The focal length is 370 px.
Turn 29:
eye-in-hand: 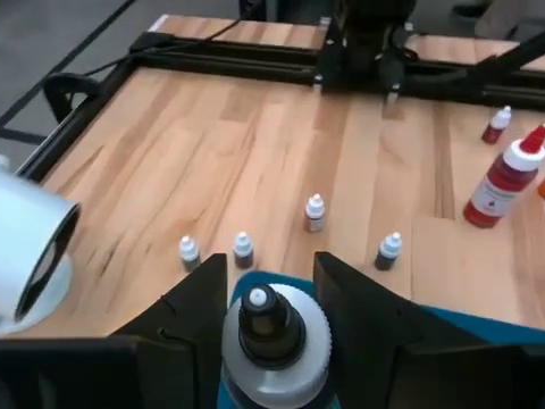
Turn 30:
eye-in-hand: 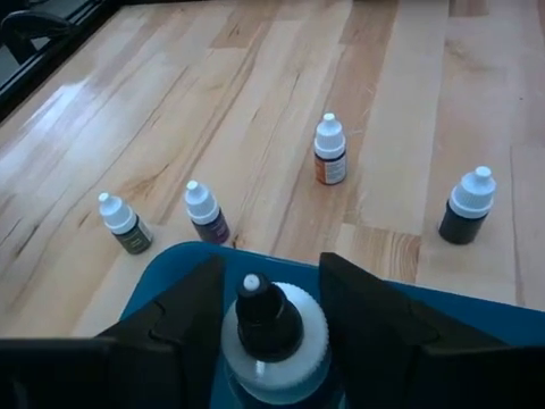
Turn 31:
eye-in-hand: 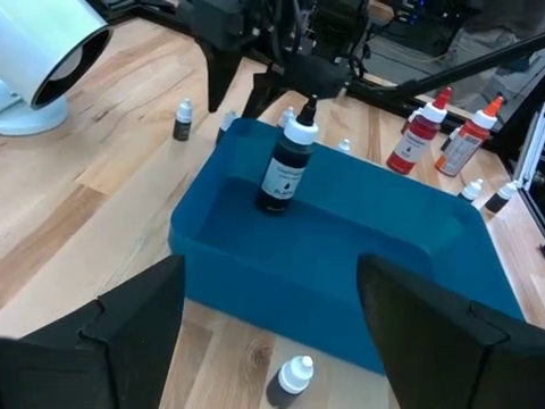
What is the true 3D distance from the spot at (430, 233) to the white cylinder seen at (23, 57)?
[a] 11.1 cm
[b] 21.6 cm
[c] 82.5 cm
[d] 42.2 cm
[d]

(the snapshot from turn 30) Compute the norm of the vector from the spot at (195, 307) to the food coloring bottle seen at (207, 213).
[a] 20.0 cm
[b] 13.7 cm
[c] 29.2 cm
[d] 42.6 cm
[b]

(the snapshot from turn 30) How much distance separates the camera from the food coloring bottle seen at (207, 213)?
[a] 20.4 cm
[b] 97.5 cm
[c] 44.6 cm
[a]

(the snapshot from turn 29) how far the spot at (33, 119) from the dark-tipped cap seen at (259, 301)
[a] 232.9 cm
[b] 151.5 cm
[a]

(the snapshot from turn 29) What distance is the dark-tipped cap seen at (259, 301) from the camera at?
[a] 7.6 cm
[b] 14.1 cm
[a]

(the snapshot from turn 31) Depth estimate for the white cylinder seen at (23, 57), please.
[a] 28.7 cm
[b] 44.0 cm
[a]

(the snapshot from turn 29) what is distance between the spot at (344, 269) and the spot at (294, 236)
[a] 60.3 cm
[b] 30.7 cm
[b]

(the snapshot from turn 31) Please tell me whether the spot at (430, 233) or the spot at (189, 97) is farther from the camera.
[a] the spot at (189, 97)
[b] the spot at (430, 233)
[a]

